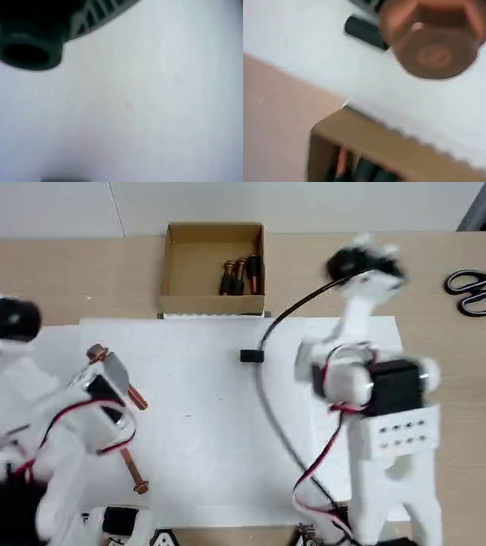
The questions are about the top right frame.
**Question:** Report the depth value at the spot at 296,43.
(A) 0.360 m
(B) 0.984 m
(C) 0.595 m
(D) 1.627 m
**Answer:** (A)

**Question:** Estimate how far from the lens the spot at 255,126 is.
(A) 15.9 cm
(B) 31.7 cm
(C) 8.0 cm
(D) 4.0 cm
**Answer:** (B)

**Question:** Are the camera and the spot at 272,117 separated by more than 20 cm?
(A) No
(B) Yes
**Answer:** (B)

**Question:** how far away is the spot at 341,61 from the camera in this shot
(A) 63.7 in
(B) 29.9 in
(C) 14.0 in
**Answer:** (C)

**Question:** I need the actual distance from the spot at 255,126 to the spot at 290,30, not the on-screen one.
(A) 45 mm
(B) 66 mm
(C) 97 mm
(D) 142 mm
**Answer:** (D)

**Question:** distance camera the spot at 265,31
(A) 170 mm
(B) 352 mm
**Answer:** (B)

